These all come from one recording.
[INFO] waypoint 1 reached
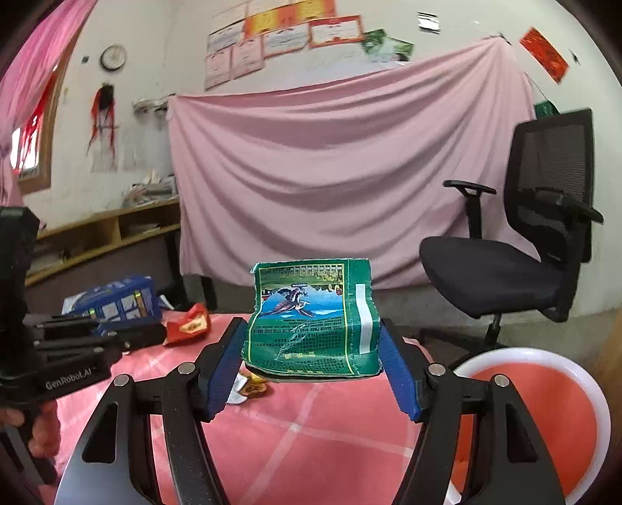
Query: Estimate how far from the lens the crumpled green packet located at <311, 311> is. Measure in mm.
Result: 116 millimetres
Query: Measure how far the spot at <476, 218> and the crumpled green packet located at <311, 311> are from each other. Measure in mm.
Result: 874 millimetres
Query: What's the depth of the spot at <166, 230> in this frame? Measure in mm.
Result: 1023 millimetres
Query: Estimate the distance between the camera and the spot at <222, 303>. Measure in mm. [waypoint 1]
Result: 1386 millimetres
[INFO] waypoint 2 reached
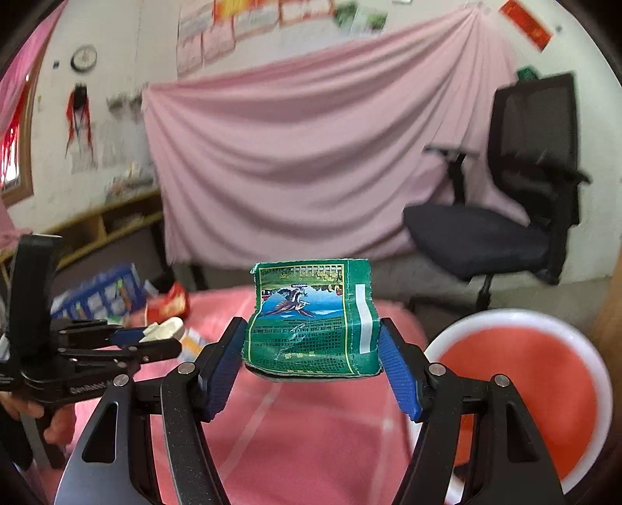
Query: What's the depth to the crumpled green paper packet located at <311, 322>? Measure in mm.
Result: 114 millimetres
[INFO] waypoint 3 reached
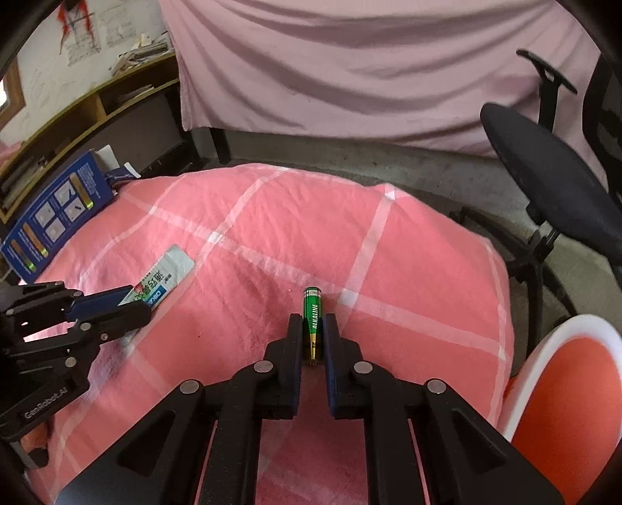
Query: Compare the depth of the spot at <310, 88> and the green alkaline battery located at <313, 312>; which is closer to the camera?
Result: the green alkaline battery located at <313, 312>
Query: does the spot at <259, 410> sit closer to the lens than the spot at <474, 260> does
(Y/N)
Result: Y
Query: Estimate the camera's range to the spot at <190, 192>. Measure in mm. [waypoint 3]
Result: 203 millimetres
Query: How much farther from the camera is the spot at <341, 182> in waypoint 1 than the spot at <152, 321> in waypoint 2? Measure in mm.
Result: 651 millimetres
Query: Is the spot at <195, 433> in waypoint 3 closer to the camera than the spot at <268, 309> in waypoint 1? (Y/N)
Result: Y
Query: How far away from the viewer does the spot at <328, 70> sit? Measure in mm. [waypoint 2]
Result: 743 millimetres
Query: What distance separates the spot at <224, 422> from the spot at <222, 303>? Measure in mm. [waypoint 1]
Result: 1300 millimetres
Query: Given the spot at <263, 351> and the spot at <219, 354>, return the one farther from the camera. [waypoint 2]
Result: the spot at <263, 351>
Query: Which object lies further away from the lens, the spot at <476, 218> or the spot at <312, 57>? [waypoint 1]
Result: the spot at <312, 57>
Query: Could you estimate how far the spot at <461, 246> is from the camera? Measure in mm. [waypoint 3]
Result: 145 millimetres
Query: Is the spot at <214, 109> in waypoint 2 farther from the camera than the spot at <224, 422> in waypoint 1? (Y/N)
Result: Y
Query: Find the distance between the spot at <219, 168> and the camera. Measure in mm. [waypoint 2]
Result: 987 millimetres
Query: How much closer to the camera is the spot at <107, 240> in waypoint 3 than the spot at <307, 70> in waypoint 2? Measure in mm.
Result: 589 millimetres
